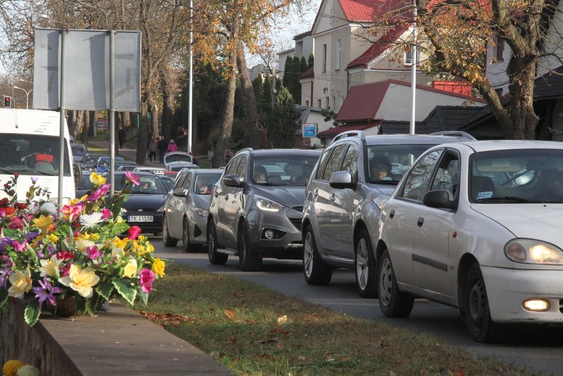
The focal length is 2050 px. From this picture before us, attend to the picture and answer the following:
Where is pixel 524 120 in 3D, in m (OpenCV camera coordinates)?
(5.36, -1.49, 45.28)

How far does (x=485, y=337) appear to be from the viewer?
1537 cm

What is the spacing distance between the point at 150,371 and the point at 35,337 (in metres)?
3.21

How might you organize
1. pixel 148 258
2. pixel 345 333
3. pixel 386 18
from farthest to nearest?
pixel 386 18
pixel 345 333
pixel 148 258

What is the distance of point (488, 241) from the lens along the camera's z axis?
15.0 meters

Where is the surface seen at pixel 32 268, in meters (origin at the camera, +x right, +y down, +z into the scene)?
(-1.49, 0.48, 12.27)

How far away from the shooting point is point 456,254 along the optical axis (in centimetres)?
1591

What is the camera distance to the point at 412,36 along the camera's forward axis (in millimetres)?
48062

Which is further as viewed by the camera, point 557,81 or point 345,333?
point 557,81

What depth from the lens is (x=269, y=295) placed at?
70.0 ft

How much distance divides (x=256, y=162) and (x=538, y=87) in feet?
110

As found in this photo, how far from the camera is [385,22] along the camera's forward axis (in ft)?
144

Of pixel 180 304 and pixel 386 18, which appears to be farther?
pixel 386 18

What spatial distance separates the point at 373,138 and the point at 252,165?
24.7ft

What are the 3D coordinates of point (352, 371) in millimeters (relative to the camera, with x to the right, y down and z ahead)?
(431, 1114, 12461)

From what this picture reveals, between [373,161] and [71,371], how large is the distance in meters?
14.5

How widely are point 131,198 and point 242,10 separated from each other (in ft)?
108

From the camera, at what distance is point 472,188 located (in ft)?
54.4

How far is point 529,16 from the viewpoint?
4406 cm

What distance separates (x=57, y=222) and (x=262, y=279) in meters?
13.5

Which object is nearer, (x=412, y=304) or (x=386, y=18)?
(x=412, y=304)

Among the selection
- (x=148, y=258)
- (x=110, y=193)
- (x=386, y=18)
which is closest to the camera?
(x=148, y=258)

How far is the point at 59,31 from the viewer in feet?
74.5
